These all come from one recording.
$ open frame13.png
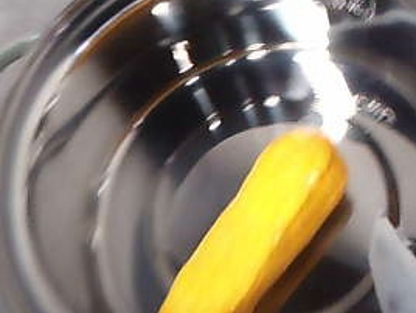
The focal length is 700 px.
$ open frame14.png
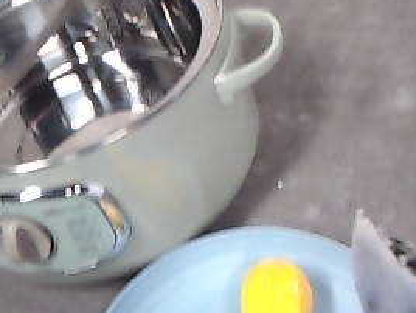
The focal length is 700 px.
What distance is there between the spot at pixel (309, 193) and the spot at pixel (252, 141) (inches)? 2.2 in.
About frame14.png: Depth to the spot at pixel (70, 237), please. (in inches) 16.4 in.
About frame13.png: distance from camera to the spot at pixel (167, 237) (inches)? 15.4 in.
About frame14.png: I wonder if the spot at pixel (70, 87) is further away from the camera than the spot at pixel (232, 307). Yes.
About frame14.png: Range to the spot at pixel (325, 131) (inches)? 21.3 in.
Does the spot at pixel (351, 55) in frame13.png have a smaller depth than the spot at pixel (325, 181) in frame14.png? Yes.
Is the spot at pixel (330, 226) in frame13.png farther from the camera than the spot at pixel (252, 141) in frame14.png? No.
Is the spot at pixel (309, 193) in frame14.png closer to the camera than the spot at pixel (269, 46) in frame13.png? No.
